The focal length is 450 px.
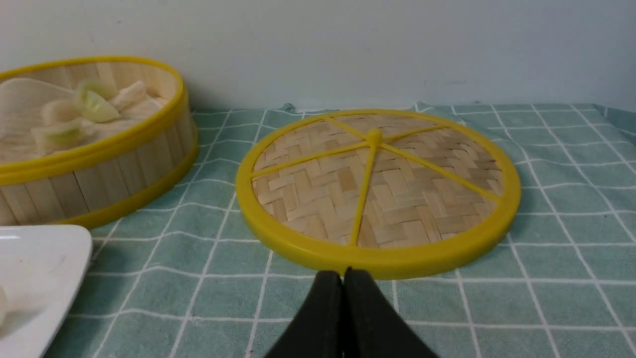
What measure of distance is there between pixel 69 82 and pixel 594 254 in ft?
1.89

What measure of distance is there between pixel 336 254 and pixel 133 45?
38.7 cm

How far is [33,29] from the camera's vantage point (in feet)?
1.75

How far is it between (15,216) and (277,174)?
21.4 centimetres

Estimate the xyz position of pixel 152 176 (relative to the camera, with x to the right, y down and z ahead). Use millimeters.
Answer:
(-161, -10, 415)

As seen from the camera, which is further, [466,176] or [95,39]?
[95,39]

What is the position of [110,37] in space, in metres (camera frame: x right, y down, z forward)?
(-0.257, -0.178, 0.537)

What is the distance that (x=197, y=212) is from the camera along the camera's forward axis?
1.326 feet

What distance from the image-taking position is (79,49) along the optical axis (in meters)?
0.55

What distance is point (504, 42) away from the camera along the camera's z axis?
521 mm

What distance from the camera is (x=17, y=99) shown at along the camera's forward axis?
0.51m

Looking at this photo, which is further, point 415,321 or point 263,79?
point 263,79

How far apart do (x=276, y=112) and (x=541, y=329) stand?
0.39 metres

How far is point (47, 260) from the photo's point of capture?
13.57 inches

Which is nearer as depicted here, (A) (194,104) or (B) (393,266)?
(B) (393,266)

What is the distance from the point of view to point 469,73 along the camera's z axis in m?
0.55

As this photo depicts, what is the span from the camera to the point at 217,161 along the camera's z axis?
0.47 metres

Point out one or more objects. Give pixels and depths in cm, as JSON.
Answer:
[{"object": "basket", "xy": [100, 174], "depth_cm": 37.5}, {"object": "plate", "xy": [35, 264], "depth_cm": 34.5}]
